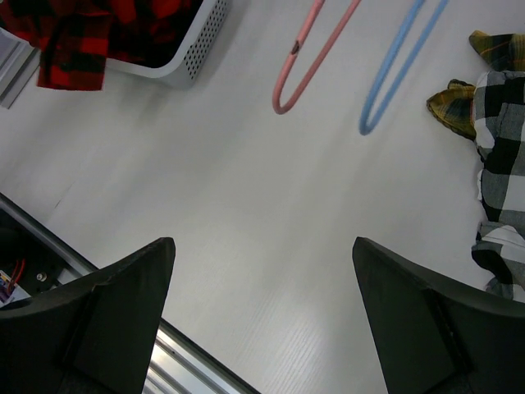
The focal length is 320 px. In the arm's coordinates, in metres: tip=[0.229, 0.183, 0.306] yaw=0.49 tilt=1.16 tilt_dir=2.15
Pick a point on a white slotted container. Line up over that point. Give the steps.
White slotted container: at (179, 74)
Where the gripper would land: (311, 274)
Offset right in the image ≈ -0.169 m
Offset up in the image ≈ 0.277 m
Image right, in the arm's axes = (cos(yaw), sin(yaw)) = (cos(0.49), sin(0.49)) = (0.882, 0.471)
Image up, in the arm's axes = (-sin(yaw), cos(yaw)) = (-0.471, 0.882)
Move = offset right * image right + offset up * image up = -0.169 * (0.882, 0.471) + 0.277 * (-0.471, 0.882) = (-0.280, 0.165) m
Target = tip + move = (0.229, 0.183) + (-0.280, 0.165) = (-0.051, 0.348) m
Distance to move = sqrt((-0.280)^2 + 0.165^2) = 0.325 m
Lined up already (within 0.02 m)? 0.325 >= 0.02, so no
